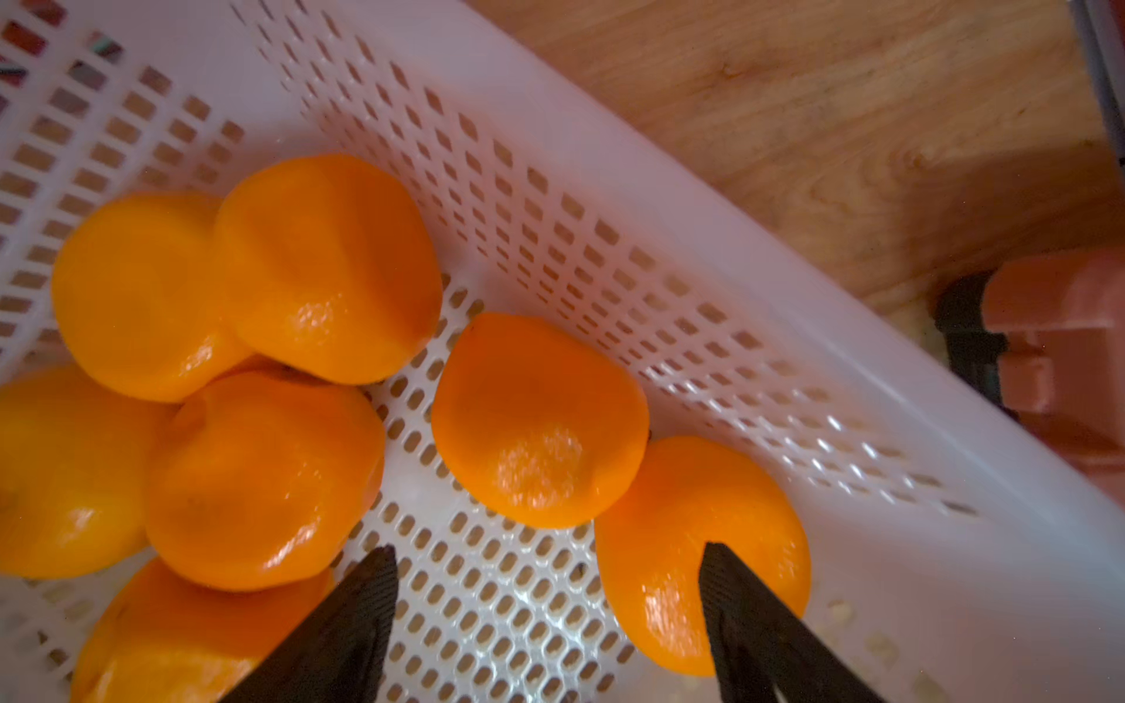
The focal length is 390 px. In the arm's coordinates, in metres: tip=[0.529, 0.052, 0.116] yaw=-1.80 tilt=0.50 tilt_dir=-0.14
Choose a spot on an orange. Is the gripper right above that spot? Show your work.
Orange: at (541, 411)
Where the gripper would land: (557, 522)
Gap right in the picture ≈ -0.005 m
Gap up in the picture ≈ 0.033 m
Picture right, in the arm's axes = (cos(yaw), sin(yaw)) = (cos(-1.80), sin(-1.80)) = (-0.227, -0.974)
Picture up, in the arm's axes = (-sin(yaw), cos(yaw)) = (0.974, -0.227)
Move = gap right × picture right + gap up × picture up = -0.005 × (-0.227, -0.974) + 0.033 × (0.974, -0.227) = (0.033, -0.003) m
Target = tip + move = (0.529, 0.052) + (0.033, -0.003) = (0.562, 0.049) m
Distance to move = √(0.033² + (-0.003)²) = 0.033 m
Lined up (within 0.02 m)? 0.033 ≥ 0.02, so no
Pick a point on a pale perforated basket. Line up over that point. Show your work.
Pale perforated basket: at (967, 543)
Where the gripper would land: (557, 522)
Gap right in the picture ≈ 0.106 m
Gap up in the picture ≈ 0.003 m
Picture right, in the arm's axes = (cos(yaw), sin(yaw)) = (cos(-1.80), sin(-1.80)) = (-0.227, -0.974)
Picture up, in the arm's axes = (-sin(yaw), cos(yaw)) = (0.974, -0.227)
Move = gap right × picture right + gap up × picture up = 0.106 × (-0.227, -0.974) + 0.003 × (0.974, -0.227) = (-0.021, -0.104) m
Target = tip + move = (0.529, 0.052) + (-0.021, -0.104) = (0.508, -0.052) m
Distance to move = √((-0.021)² + (-0.104)²) = 0.106 m
Already lined up (within 0.02 m)? 0.106 ≥ 0.02, so no
